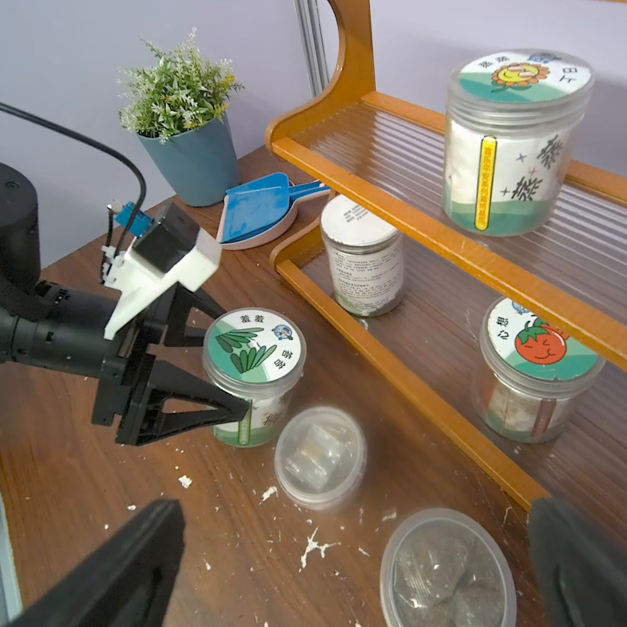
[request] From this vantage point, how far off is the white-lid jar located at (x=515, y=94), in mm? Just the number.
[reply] 220
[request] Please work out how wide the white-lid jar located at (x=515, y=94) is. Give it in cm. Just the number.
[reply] 7.6
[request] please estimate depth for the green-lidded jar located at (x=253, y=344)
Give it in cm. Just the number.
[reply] 32.2
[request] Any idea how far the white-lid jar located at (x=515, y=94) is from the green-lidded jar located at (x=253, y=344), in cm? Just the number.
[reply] 24.9
